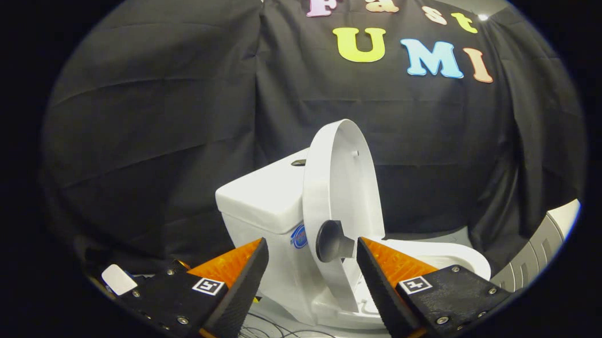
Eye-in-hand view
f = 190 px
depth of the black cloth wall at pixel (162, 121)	66.0 cm
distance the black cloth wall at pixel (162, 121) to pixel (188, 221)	56.7 cm
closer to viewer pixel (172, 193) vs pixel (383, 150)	Pixel (172, 193)
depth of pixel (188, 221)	80.4 cm
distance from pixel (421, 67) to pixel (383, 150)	62.4 cm
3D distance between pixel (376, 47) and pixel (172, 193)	142.4 cm
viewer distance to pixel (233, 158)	100.7 cm
